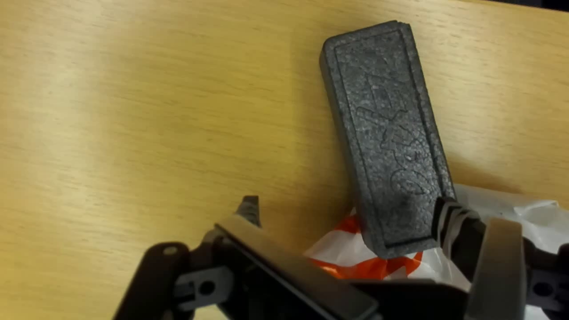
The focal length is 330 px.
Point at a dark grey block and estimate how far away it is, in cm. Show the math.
Position in the image: (387, 129)
Endpoints: (362, 29), (418, 251)
Apparent span = sqrt((418 - 362)^2 + (251 - 29)^2) = 229 px
Actual span: about 12.2 cm
Depth = focal length * actual span / apparent span = 330 * 12.2 / 229 = 17.6 cm
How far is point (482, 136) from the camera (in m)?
0.224
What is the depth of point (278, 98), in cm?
21.5
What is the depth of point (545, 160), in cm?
22.9
